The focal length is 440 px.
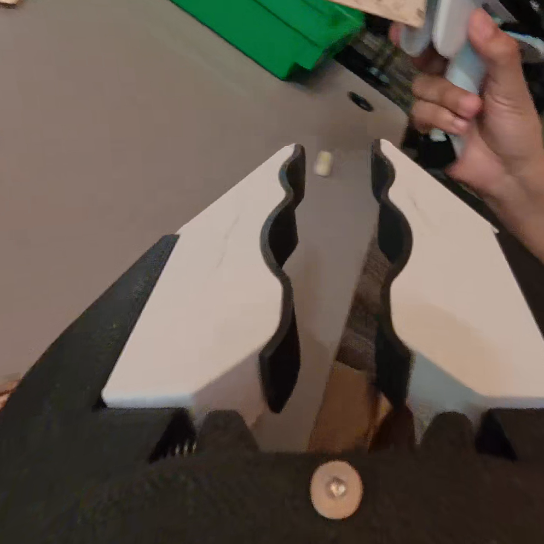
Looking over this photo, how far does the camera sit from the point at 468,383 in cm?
6.6

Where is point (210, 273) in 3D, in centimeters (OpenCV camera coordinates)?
(-1.1, -0.1, 8.8)

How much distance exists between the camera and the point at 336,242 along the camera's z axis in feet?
0.96

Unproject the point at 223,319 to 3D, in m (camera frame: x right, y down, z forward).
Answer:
(-0.007, 0.007, 0.080)

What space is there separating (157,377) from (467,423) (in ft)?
0.15

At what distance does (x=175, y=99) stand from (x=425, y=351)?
0.29 meters

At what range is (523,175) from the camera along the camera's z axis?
0.935ft

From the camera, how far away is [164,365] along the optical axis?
0.246 feet

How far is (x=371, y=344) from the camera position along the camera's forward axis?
10.81 inches

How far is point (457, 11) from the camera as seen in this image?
0.744 feet

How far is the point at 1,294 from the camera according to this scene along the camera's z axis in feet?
0.60

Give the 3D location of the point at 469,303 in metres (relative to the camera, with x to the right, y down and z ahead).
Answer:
(0.035, 0.005, 0.076)

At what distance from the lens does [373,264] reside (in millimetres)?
342

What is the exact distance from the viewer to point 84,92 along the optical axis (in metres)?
0.27
